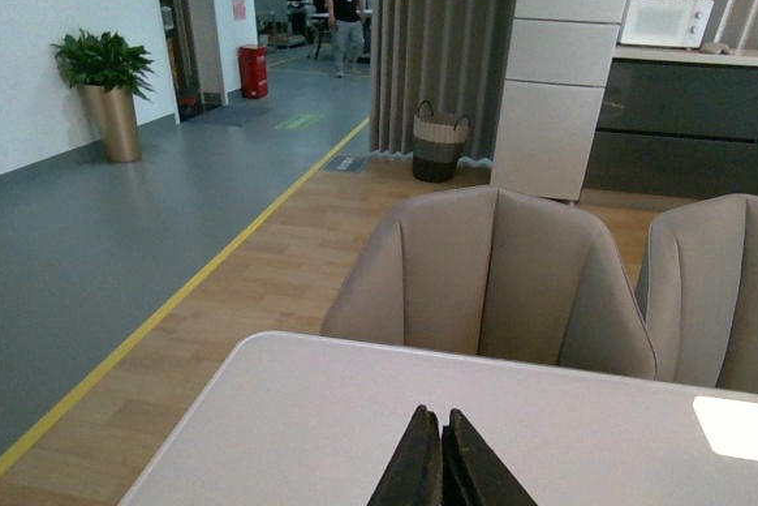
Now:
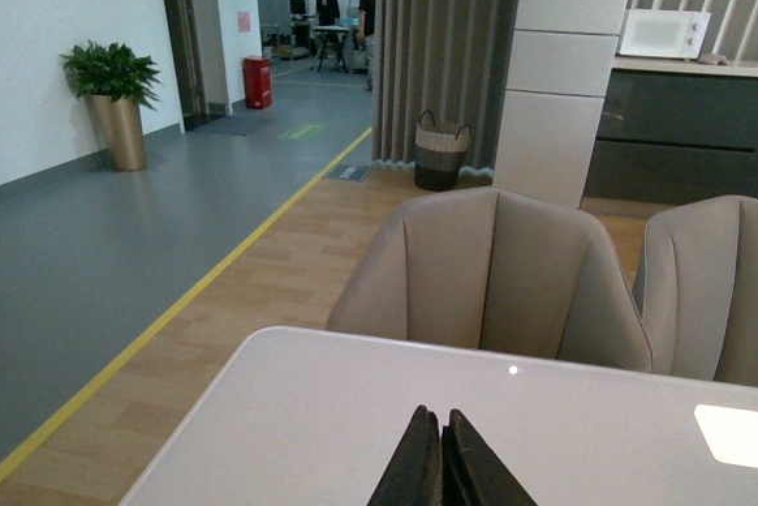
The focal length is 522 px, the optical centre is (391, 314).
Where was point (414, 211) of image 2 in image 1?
[411, 212]
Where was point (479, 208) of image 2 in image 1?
[478, 208]
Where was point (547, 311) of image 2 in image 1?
[548, 314]
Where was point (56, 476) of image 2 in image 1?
[50, 476]
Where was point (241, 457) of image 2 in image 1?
[232, 472]
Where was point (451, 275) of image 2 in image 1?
[449, 277]
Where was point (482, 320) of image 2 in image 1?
[481, 323]
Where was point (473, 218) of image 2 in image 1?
[472, 219]
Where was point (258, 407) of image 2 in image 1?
[250, 418]
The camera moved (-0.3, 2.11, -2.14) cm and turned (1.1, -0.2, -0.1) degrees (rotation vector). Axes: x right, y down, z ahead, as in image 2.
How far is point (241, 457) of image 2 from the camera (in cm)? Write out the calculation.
Match in image 1: (232, 472)
Lens distortion: small
Corrected for the turn = (232, 472) rotated by (-1.1, 0.2, 0.1) degrees = (233, 483)
Shift in y = 483 - 457 = 26 px
Pixels from centre = 483 - 314 = 169 px
Depth = (focal length * move down - pixels from centre * move ahead) / shift = (522 * 2.11 - 169 * (-2.14)) / 26 = (1101.42 - (-361.66)) / 26 = 1463.08 / 26 = 56.3 cm
